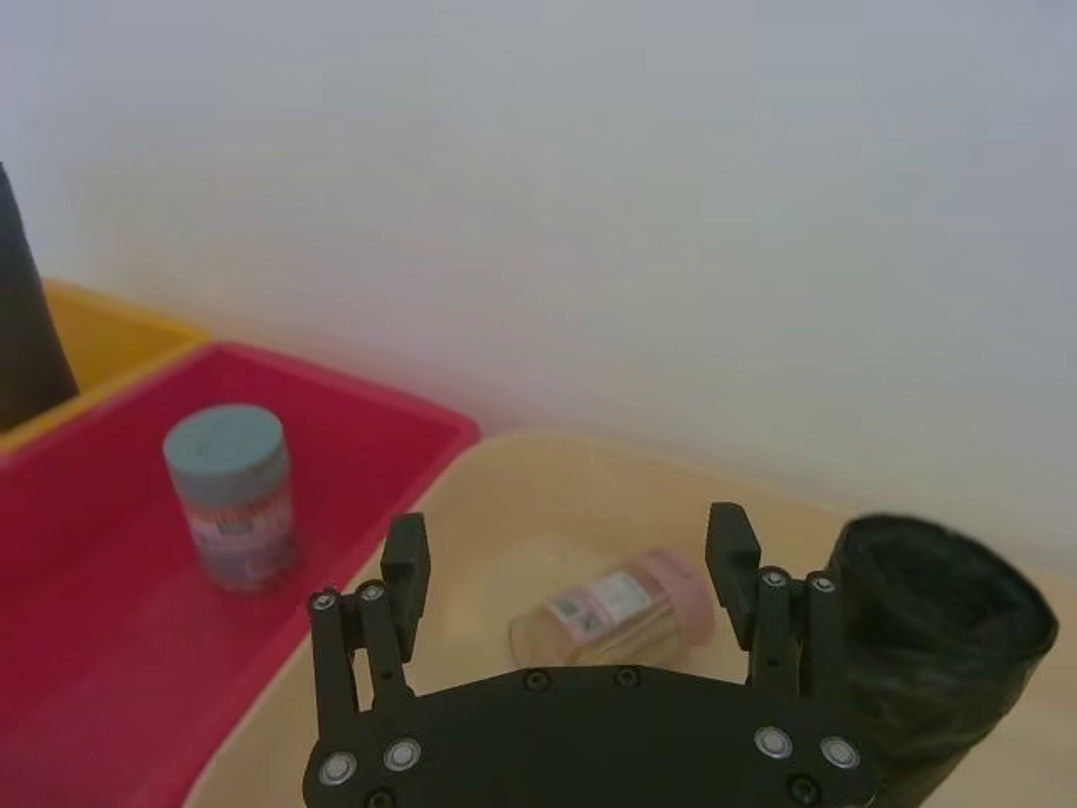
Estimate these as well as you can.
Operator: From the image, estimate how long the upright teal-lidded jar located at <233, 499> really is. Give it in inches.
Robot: around 3.4 inches
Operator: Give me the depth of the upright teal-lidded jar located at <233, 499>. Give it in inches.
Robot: around 11.1 inches
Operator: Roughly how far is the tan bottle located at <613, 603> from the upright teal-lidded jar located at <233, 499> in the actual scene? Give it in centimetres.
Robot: around 16.7 centimetres
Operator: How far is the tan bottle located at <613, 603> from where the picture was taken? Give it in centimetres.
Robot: around 24.4 centimetres
